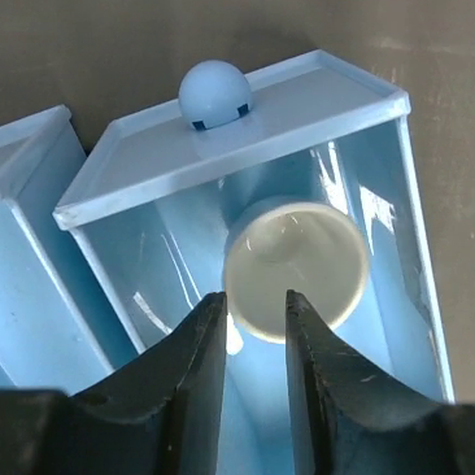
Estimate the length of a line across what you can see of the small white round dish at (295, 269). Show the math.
Actual span ≈ 4.3 cm
Edge pixels: (223, 270), (367, 270)
Span in the image = 367 − 223 = 144 px
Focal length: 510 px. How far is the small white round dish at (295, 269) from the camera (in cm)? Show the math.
Distance from the camera = focal length × actual span / span in the image = 510 × 4.3 / 144 = 15.2 cm
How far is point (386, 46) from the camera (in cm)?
16.6
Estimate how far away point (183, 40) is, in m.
0.159
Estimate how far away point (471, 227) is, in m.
0.201
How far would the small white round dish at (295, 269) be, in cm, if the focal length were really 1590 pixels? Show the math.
Distance from the camera = focal length × actual span / span in the image = 1590 × 4.3 / 144 = 47.5 cm
